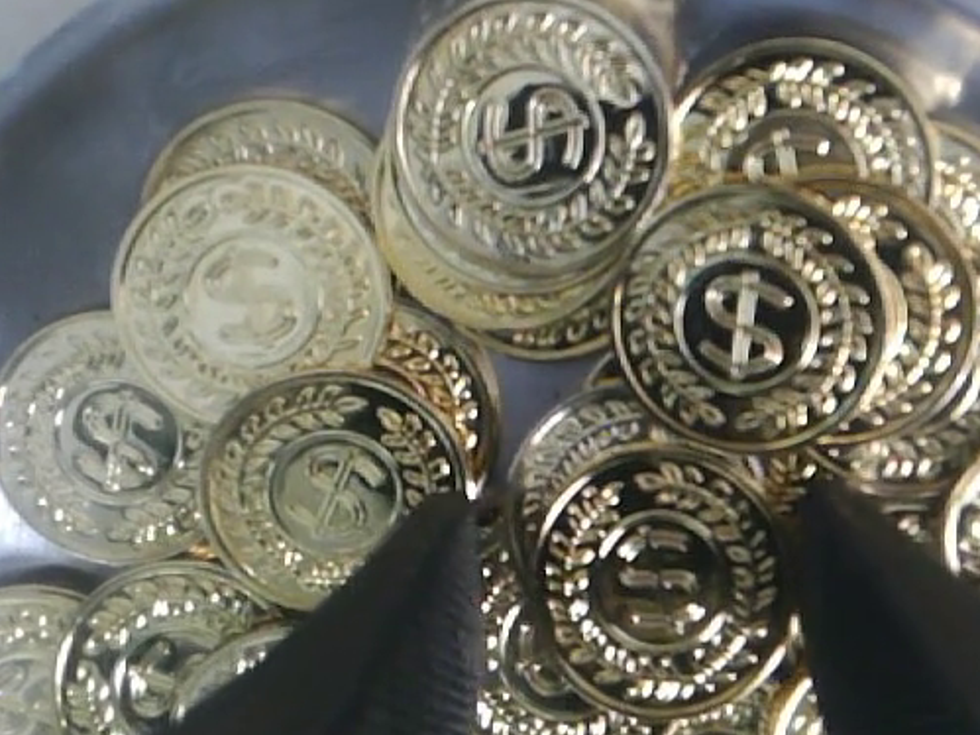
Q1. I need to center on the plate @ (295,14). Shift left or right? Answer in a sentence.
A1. The lateral correction needed for the plate @ (295,14) is to the left.

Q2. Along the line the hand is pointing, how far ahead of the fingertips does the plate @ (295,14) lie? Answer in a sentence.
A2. Counting only the direction the gripper points, the plate @ (295,14) is ahead of the jaw tips by 2.4 cm.

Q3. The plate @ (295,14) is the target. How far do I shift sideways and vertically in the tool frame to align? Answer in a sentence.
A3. To center the plate @ (295,14) on the tool axis, the gripper moves 4.2 cm left and 6.3 cm up.

